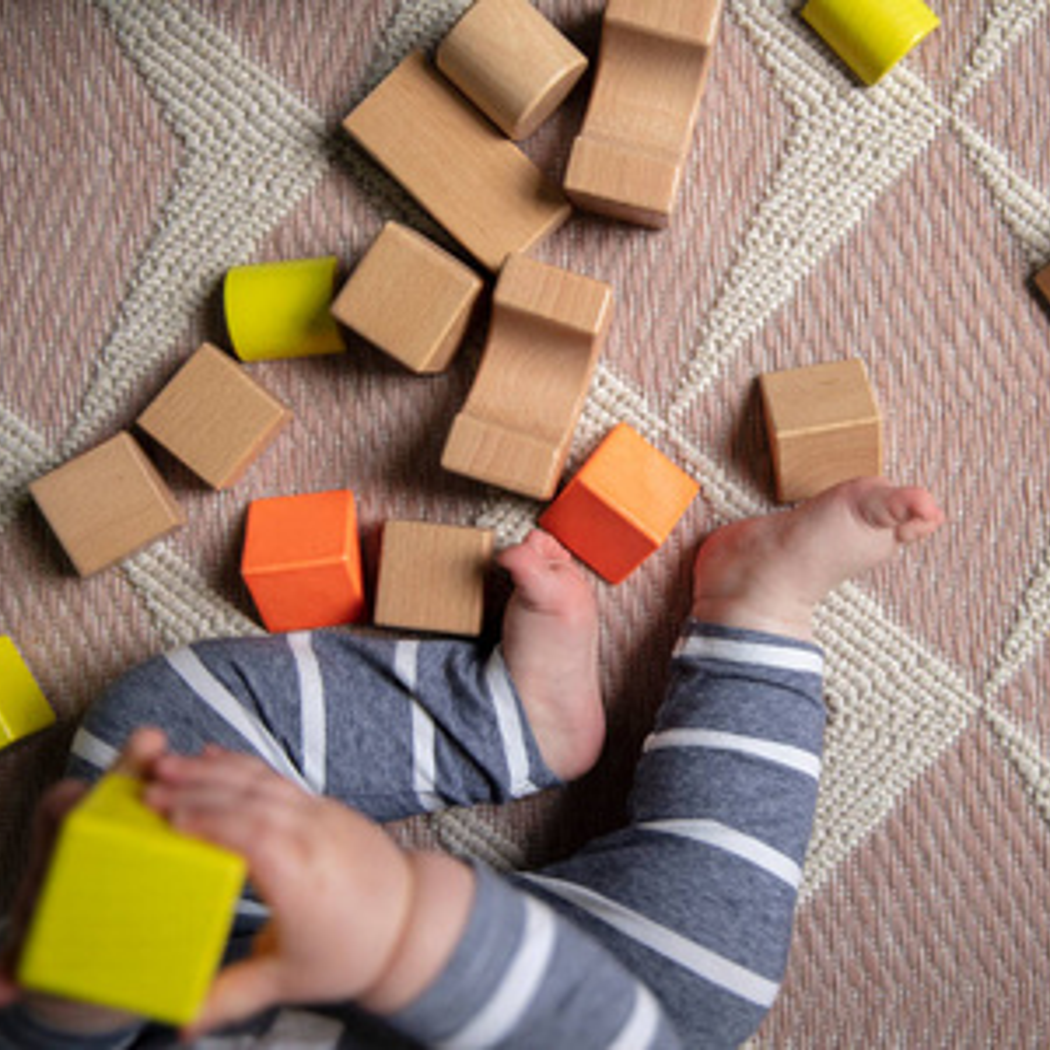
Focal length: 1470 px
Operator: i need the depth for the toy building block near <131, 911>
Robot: 39.9 cm from the camera.
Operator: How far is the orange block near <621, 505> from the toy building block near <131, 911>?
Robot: That's roughly 22.7 cm.
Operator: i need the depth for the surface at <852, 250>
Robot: Close to 57.9 cm.
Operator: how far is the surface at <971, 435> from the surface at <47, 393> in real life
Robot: About 36.5 cm apart.
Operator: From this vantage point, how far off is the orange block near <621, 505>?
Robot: Maybe 55.2 cm.
